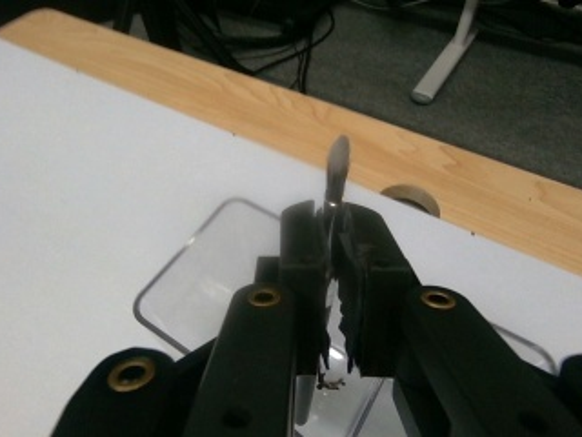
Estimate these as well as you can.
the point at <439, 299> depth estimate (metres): 0.07
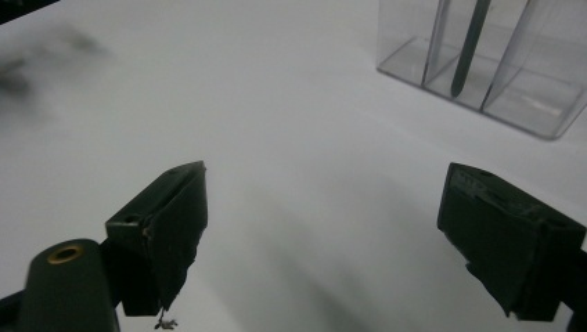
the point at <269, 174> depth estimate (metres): 0.19
